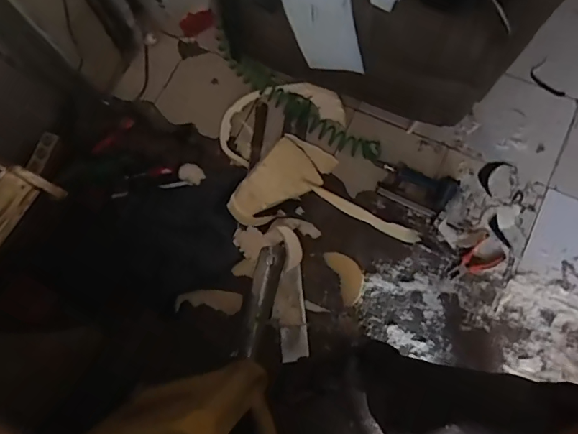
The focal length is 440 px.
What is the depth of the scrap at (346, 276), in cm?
123.6
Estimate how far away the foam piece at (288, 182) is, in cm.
126.9
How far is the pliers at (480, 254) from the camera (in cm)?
123.0
